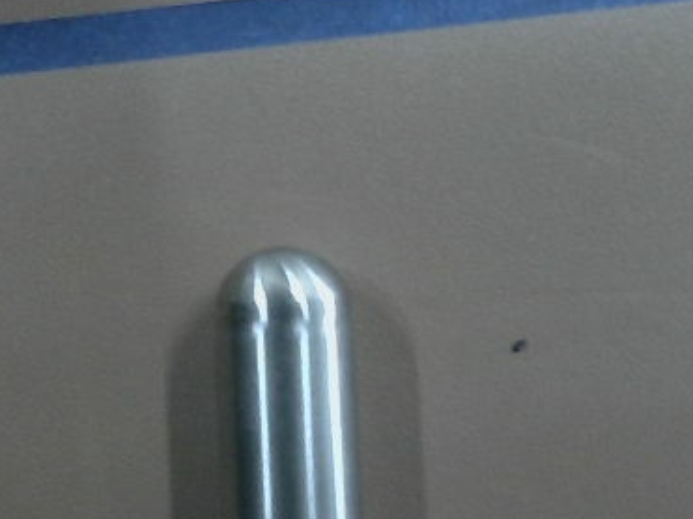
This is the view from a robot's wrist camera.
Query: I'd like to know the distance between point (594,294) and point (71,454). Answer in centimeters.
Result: 10.5cm
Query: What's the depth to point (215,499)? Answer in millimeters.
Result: 169mm
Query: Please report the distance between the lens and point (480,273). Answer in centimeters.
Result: 16.9cm
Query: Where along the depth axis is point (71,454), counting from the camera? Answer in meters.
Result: 0.167m
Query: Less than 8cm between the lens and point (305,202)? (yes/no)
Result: no
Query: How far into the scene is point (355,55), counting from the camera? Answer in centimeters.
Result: 16.5cm
